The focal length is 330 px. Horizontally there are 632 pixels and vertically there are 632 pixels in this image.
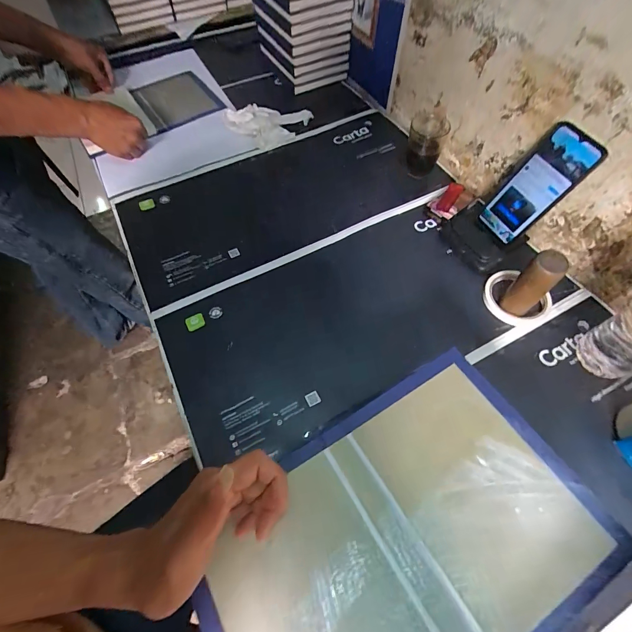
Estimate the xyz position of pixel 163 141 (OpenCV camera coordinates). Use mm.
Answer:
(-360, -410, 780)

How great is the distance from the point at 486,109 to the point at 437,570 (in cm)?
67.1

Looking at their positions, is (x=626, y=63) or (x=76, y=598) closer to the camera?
(x=76, y=598)

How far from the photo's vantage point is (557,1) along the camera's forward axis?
0.43 m

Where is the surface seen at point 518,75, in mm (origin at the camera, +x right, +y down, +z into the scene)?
(314, -374, 515)

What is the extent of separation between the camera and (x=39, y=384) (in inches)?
51.17

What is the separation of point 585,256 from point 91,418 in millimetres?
1542

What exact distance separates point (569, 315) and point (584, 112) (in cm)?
28.0

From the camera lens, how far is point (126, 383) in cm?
138.7

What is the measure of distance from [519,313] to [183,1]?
5.223 feet

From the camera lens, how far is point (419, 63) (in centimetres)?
67.6

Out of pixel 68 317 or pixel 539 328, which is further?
pixel 68 317

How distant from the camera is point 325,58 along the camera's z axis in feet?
2.77

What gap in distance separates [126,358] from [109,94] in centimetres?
96.3

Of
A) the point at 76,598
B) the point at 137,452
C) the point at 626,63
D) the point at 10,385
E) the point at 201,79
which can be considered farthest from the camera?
the point at 10,385

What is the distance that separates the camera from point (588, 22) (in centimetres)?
41.7

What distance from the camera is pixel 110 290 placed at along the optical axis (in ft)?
3.20

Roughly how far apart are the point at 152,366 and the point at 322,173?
1.09 metres

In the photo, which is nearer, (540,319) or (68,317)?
(540,319)

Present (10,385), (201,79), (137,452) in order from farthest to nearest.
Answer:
(10,385) → (137,452) → (201,79)

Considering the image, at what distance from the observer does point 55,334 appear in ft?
4.39

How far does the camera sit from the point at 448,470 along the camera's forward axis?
29.4 cm

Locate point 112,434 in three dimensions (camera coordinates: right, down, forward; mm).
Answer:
(-729, 426, 1190)
